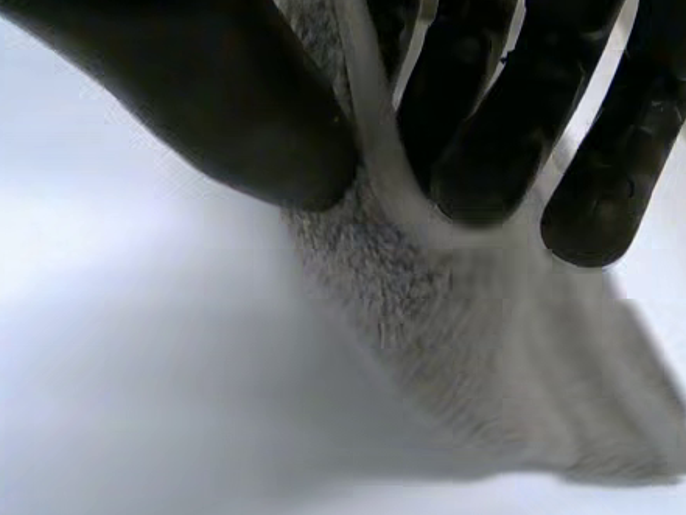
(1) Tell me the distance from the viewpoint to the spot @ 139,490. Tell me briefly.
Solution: Looks like 19.9 cm.
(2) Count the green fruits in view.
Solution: There are no green fruits in view.
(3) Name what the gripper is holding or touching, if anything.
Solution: A grey, fuzzy cloth
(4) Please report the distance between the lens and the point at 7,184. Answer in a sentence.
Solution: I'd estimate 22.9 cm.
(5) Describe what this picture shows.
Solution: Black robotic fingers are gripping a soft grey cloth with a fuzzy texture above a plain white surface.
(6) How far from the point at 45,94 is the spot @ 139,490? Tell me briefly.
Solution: Approximately 15.7 cm.
